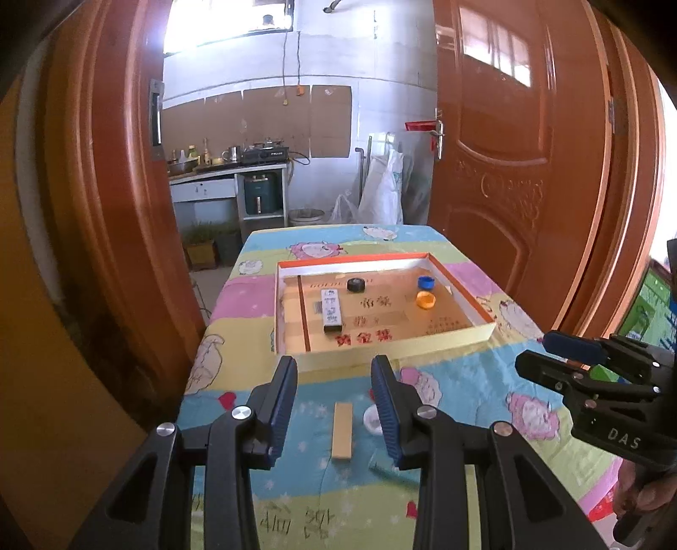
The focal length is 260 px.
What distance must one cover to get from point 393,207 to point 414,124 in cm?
67.5

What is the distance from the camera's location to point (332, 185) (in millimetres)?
2052

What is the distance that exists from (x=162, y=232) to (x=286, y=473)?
279 millimetres

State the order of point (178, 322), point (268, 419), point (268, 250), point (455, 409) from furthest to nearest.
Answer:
point (268, 250)
point (178, 322)
point (455, 409)
point (268, 419)

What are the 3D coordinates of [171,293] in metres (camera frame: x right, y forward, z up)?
(-0.195, 0.264, 0.002)

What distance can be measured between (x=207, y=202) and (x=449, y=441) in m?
2.179

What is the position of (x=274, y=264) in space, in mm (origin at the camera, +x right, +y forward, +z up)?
(-127, 519, 65)

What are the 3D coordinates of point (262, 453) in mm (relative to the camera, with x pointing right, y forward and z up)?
(-22, 66, -47)

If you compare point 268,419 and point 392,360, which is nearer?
point 268,419

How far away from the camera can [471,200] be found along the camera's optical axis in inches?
32.99

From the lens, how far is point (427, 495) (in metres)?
0.045

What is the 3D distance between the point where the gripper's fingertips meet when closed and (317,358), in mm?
157

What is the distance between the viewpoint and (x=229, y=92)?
150.3 centimetres

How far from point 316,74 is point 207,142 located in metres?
1.063

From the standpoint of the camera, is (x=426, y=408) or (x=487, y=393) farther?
(x=487, y=393)

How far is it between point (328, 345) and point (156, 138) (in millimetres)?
331

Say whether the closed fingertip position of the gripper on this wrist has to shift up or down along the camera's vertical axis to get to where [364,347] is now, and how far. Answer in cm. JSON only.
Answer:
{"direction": "down", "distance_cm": 2.3}

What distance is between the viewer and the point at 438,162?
39.26 inches

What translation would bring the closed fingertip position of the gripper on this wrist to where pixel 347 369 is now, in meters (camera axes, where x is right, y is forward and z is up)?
(0.013, 0.165, -0.051)

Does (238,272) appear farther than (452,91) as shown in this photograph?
No

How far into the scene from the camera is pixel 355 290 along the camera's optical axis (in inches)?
16.52

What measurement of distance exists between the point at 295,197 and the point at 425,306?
192.1 centimetres

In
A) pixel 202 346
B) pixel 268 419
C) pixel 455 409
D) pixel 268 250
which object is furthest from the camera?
pixel 268 250

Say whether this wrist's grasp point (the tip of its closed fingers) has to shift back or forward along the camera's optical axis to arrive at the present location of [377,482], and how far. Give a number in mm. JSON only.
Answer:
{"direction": "forward", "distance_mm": 54}

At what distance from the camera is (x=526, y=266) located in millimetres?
616

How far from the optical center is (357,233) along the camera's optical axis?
664mm

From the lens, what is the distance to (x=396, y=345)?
293mm
